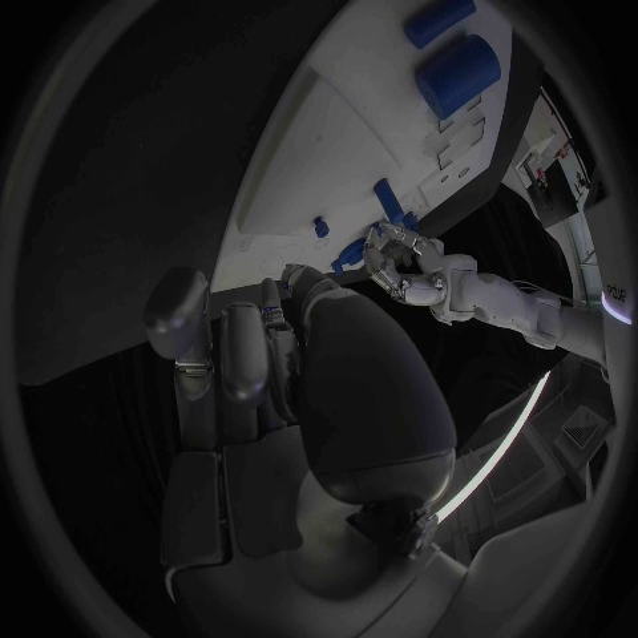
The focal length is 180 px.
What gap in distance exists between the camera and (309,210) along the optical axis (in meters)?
0.15

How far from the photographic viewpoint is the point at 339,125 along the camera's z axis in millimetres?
84

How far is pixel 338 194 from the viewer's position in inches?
5.74

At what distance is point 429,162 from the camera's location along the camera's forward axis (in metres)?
0.17

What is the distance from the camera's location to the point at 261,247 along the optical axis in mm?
186

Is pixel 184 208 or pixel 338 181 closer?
pixel 184 208

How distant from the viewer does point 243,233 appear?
130 mm

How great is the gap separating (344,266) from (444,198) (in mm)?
262

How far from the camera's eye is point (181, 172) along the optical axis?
7.9 centimetres

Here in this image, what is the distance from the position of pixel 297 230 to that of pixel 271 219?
3.7 centimetres

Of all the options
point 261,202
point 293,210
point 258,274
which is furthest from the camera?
point 258,274

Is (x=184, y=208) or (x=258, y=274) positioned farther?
(x=258, y=274)

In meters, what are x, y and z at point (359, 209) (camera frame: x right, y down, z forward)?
(0.052, -0.102, 0.189)

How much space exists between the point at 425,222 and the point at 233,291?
47.2 cm

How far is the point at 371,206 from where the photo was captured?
0.20 metres

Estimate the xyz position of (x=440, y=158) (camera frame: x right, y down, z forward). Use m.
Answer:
(0.134, -0.136, 0.132)

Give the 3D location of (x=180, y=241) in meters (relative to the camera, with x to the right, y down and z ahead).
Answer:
(-0.113, -0.053, 0.121)

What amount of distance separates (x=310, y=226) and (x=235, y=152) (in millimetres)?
95

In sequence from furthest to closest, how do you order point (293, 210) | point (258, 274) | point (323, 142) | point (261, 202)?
point (258, 274) → point (293, 210) → point (261, 202) → point (323, 142)

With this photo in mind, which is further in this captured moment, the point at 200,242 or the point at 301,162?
the point at 200,242

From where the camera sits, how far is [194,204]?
104 mm

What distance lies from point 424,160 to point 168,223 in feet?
0.88

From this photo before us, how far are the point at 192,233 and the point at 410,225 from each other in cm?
31.8
